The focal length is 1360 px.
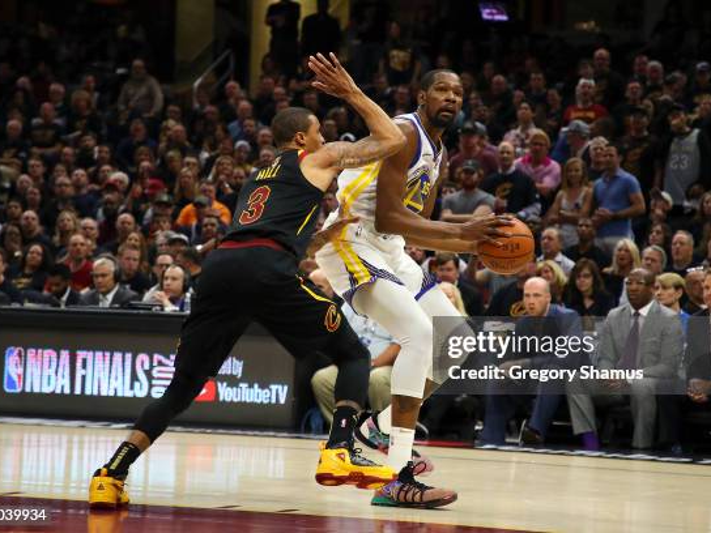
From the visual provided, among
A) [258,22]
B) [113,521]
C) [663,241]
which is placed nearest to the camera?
[113,521]

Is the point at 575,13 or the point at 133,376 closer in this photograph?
the point at 133,376

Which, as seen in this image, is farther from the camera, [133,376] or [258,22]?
[258,22]

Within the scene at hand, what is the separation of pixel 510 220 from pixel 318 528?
6.27ft

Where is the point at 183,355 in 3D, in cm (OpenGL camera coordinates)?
(-83, -43, -657)

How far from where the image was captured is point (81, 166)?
59.9 ft

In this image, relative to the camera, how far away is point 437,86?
7.03 m

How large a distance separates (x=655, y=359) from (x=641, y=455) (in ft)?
2.52

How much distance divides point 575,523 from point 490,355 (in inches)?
173

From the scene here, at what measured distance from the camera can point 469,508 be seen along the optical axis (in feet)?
22.3

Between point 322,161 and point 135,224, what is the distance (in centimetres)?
897

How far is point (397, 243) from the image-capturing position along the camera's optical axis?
7.29 meters

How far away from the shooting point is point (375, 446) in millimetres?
7937

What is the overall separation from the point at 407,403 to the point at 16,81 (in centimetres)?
1560

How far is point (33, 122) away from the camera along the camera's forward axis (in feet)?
63.3

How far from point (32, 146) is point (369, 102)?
13254 millimetres

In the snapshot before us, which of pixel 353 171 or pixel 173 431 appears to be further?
pixel 173 431

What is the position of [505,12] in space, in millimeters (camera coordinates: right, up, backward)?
(2460, 4179, -22350)

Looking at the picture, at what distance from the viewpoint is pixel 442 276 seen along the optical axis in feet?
38.3

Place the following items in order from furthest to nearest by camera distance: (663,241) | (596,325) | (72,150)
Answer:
(72,150) > (663,241) > (596,325)

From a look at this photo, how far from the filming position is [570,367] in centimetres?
1047

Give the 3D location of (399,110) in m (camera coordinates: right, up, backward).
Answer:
(0.54, 1.92, -16.72)

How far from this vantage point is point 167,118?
18979 mm
